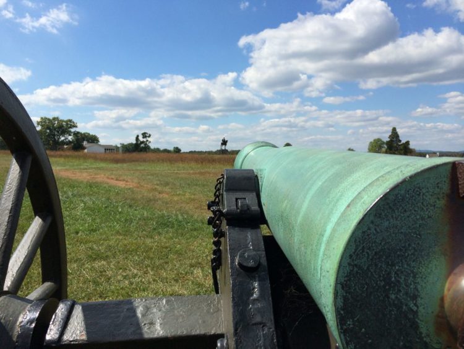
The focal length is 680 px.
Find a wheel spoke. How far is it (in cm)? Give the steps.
Location: (26, 253)
Endpoints: (8, 290), (44, 214)
Apparent span = sqrt((44 - 8)^2 + (290 - 214)^2) = 84 px
Actual span: about 33.0 cm
Distance = focal length * actual span / apparent span = 680 * 33.0 / 84 = 267.1 cm
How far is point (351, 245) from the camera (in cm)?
244.7
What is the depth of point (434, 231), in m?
2.448
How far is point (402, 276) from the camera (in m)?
2.452
